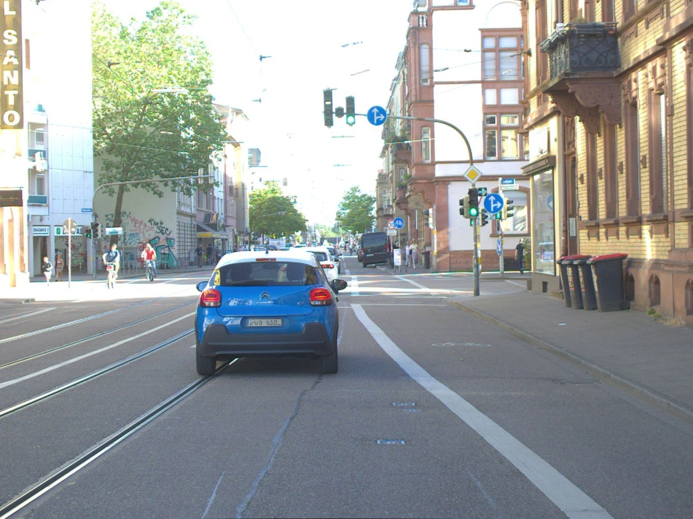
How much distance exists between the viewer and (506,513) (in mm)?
8584

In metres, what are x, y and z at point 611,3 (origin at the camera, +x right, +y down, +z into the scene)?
(5.60, -5.39, 31.51)

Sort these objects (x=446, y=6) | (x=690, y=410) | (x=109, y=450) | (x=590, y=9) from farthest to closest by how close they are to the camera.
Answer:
(x=446, y=6) > (x=590, y=9) > (x=690, y=410) > (x=109, y=450)

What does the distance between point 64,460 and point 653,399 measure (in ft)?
21.2

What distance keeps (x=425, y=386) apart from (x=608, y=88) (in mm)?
14062

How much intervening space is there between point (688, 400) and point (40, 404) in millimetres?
6376

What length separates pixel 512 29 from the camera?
75.9 meters

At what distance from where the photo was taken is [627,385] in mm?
16235

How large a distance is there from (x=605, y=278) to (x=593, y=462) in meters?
18.2

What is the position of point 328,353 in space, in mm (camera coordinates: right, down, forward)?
(-206, 1056, 16804)

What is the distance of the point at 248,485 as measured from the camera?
9555 mm

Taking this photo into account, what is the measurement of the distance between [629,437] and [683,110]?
42.6 feet

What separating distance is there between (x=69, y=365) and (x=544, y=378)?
6.51m

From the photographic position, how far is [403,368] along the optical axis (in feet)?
61.9

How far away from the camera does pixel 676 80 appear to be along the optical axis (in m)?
25.4

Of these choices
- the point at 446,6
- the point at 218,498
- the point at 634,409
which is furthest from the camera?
the point at 446,6

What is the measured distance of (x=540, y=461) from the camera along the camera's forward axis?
1073 centimetres

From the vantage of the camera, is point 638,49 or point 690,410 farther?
point 638,49

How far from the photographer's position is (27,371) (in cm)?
1909

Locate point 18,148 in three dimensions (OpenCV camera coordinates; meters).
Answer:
(-12.26, -4.13, 55.25)

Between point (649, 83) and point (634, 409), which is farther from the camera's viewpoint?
point (649, 83)

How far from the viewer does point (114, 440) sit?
12082 mm

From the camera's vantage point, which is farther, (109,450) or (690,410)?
(690,410)
